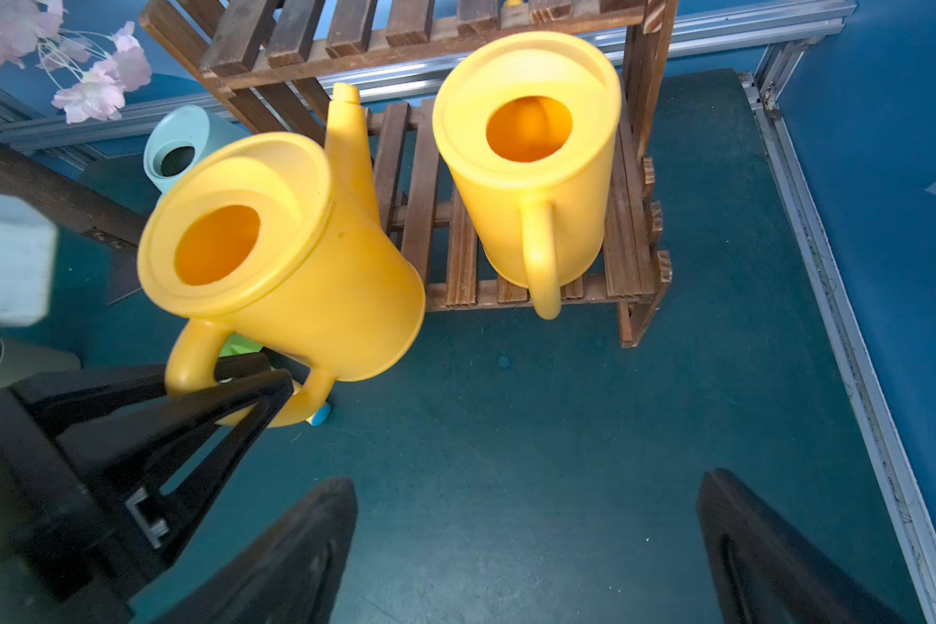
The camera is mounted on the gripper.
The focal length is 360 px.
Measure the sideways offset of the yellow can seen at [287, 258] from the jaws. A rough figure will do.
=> left by 4in
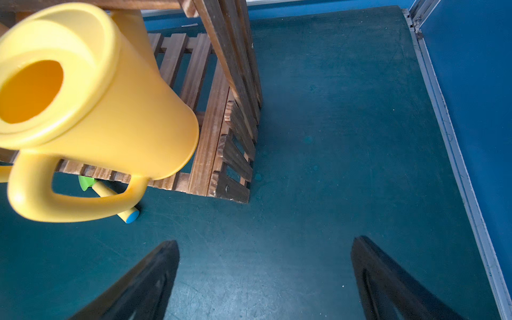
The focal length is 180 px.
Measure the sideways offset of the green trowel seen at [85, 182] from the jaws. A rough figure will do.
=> left by 14in
